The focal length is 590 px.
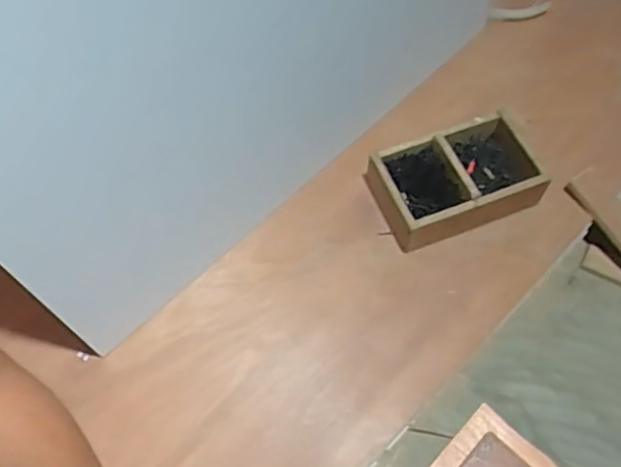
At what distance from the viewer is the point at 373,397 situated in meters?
1.214

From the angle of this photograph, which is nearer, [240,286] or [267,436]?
[267,436]

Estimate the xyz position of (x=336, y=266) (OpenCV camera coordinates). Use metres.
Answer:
(0.059, 0.075, 1.354)

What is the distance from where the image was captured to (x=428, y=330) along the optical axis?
128.1 cm

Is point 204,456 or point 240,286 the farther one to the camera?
point 240,286

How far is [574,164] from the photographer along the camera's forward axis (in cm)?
146.6

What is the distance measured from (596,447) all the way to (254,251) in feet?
2.786

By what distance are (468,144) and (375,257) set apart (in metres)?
0.378

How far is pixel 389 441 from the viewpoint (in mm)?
1179

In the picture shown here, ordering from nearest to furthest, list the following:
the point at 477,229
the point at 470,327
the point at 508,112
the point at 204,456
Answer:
1. the point at 204,456
2. the point at 470,327
3. the point at 477,229
4. the point at 508,112

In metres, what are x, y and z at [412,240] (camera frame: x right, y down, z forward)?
(0.231, 0.015, 1.339)

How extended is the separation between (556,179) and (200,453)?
102.4cm

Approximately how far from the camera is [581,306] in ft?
4.688

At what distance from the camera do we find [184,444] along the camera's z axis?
116.4 cm

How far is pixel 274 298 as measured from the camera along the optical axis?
1.313 metres

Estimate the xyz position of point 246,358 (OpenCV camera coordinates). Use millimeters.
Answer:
(-137, 266, 1256)

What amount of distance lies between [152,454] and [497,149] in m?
1.028

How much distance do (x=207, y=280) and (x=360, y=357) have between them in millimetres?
376

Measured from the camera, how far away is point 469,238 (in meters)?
1.397

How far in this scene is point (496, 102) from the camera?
1.606 meters

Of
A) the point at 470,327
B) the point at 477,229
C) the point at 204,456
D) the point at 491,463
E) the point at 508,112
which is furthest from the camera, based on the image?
the point at 508,112

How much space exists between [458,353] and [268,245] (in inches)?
18.78

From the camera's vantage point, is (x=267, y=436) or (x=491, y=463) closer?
(x=491, y=463)
